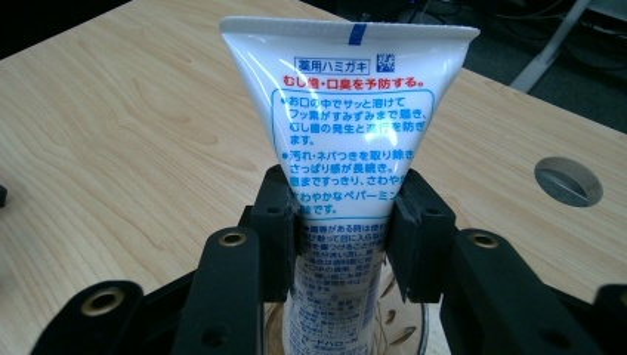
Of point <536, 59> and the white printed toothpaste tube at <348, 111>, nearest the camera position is the white printed toothpaste tube at <348, 111>.
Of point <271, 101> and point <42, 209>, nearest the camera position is point <271, 101>.
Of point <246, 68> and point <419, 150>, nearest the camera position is point <246, 68>.
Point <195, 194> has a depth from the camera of 10.1 inches.
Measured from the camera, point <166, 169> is 10.7 inches away.
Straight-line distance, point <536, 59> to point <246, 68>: 66.5 inches.
